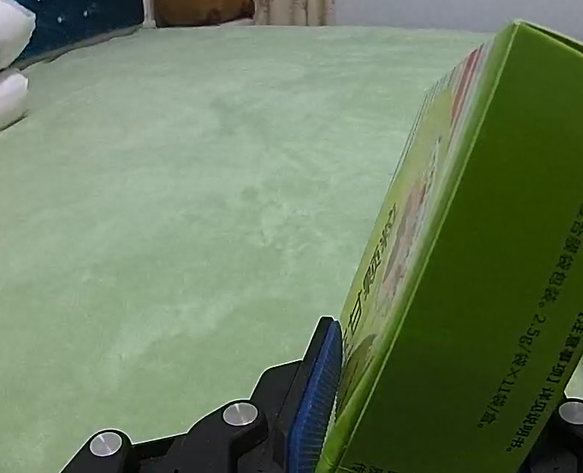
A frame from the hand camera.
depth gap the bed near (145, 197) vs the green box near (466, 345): 37 centimetres.
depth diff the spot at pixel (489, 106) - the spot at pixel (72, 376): -18 centimetres.
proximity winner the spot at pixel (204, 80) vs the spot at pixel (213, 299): The spot at pixel (213, 299).
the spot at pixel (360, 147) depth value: 50 centimetres.
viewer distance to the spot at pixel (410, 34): 138 centimetres.
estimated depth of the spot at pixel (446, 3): 196 centimetres.
